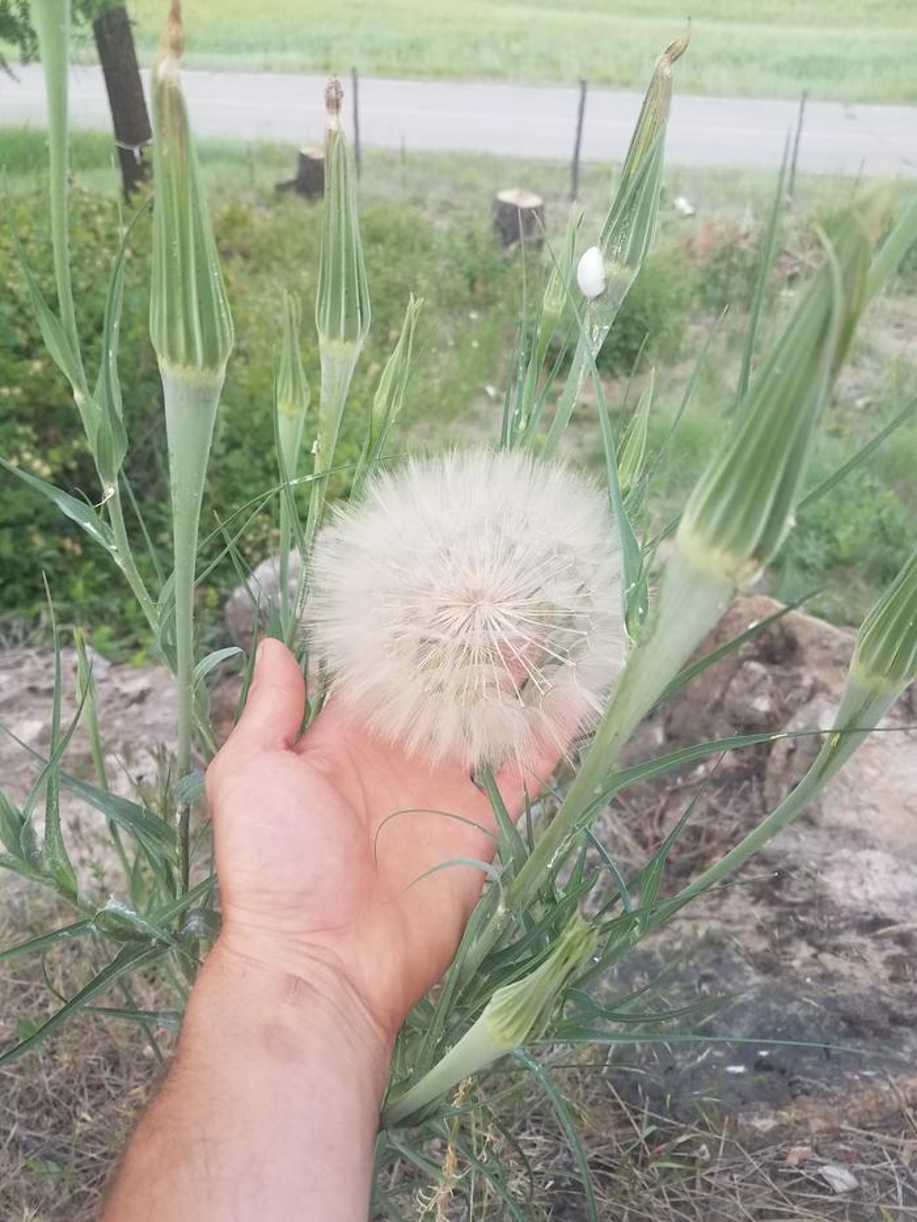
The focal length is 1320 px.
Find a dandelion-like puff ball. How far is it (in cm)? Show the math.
Pixel: (469, 605)
Edges: (312, 655), (618, 558)
Size in the image = √((618 − 312)² + (655 − 558)²) = 321 px
Real size ≈ 10.5 cm
Depth = focal length × real size ÷ size in the image = 1320 × 10.5 ÷ 321 = 43.2 cm
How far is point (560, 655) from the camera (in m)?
0.422
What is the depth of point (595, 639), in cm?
41.9
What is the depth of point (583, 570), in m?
0.428
